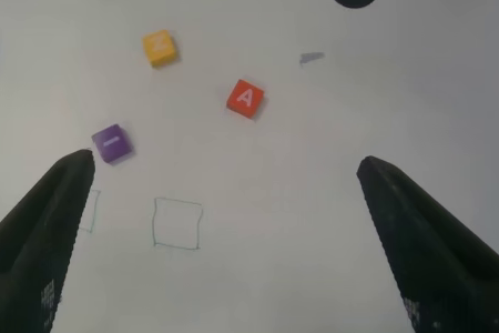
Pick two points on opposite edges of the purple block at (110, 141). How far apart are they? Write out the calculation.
Physical size ≈ 3.3 cm
Opposite edges: (104, 129), (119, 158)
Apparent size = √((119 − 104)² + (158 − 129)²) = 33 px
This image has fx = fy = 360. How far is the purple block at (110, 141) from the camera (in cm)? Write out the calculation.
Depth = focal length × physical size / apparent size = 360 × 3.3 / 33 = 36.0 cm
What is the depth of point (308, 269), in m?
0.367
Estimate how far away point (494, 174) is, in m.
0.380
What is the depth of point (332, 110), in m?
0.392
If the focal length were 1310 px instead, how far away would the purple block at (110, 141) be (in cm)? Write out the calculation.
Depth = focal length × physical size / apparent size = 1310 × 3.3 / 33 = 131.0 cm
